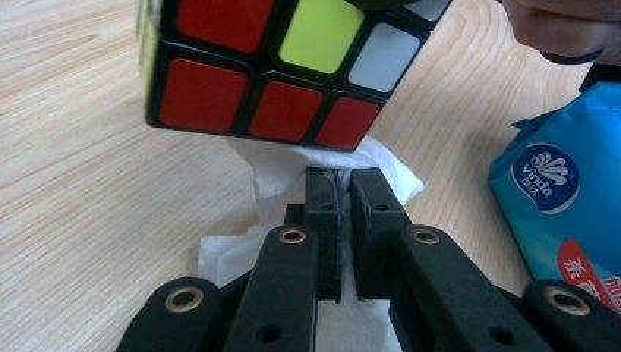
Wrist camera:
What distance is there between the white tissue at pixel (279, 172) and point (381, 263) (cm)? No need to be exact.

4 cm

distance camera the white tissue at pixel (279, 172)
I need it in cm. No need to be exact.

10 cm

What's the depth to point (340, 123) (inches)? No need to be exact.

3 in

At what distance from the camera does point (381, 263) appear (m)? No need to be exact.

0.08 m

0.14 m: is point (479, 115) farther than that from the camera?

yes

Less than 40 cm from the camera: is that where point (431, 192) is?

yes

